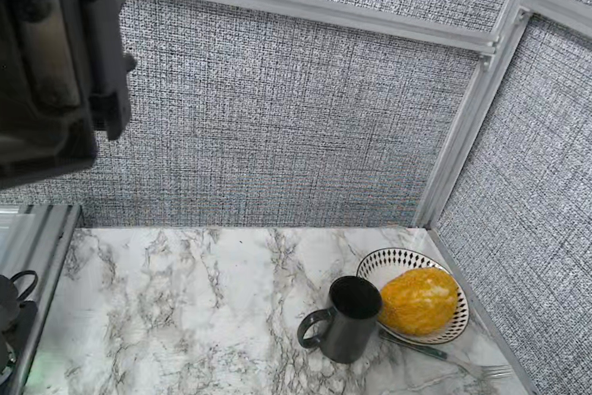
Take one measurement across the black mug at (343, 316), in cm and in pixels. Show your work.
Physical span: about 12.0 cm
Edge pixels: (323, 352), (365, 279)
Span in the image = sqrt((365 - 323)^2 + (352 - 279)^2) = 84 px
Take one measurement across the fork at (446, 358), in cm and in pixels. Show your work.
Physical span: about 18.7 cm
Edge pixels: (399, 345), (507, 376)
Span in the image = sqrt((507 - 399)^2 + (376 - 345)^2) = 112 px
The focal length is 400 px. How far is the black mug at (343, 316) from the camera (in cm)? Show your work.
Depth = focal length * physical span / span in the image = 400 * 12.0 / 84 = 57.1 cm
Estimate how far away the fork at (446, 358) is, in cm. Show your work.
Depth = focal length * physical span / span in the image = 400 * 18.7 / 112 = 66.8 cm
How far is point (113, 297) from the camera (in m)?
0.602
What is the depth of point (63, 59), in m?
0.101
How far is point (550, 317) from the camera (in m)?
0.678
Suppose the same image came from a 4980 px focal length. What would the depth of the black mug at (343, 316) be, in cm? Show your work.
Depth = focal length * physical span / span in the image = 4980 * 12.0 / 84 = 711.4 cm
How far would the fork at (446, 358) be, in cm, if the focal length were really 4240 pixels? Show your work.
Depth = focal length * physical span / span in the image = 4240 * 18.7 / 112 = 707.9 cm
